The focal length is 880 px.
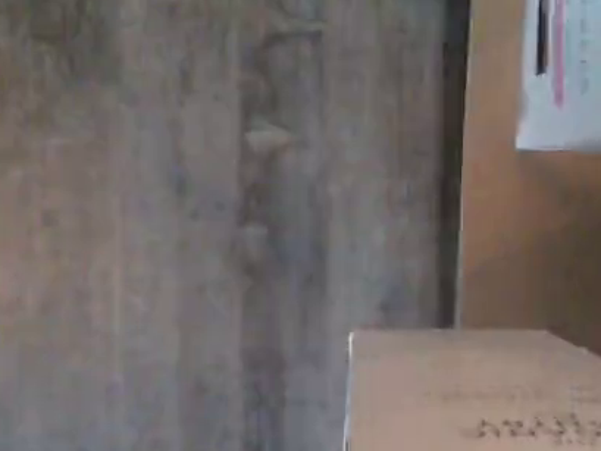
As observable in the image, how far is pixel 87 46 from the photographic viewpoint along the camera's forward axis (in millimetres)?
411

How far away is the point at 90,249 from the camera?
1.374 feet

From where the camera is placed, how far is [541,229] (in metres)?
0.350

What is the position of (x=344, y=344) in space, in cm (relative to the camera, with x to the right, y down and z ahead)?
(2.1, 5.7, 42.5)

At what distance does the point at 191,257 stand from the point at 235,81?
0.277 feet

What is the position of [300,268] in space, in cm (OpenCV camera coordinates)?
(0.0, 2.0, 42.1)

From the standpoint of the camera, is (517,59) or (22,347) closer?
(517,59)

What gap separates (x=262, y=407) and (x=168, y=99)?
15.3 centimetres

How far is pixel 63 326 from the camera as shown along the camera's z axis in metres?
0.422

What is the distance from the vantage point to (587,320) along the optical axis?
0.352m

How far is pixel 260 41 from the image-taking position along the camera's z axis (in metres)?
0.412

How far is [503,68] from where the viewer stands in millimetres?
344

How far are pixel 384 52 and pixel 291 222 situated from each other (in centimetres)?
9.0

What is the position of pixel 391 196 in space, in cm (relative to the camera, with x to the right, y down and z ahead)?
(4.3, -1.4, 41.9)

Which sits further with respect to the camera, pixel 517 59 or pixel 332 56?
pixel 332 56

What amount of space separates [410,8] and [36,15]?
16.9cm

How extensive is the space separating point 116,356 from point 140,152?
0.097 meters

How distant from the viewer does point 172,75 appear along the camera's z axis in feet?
1.354

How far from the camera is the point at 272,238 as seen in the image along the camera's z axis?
420 millimetres

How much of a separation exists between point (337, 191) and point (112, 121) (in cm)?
10.8
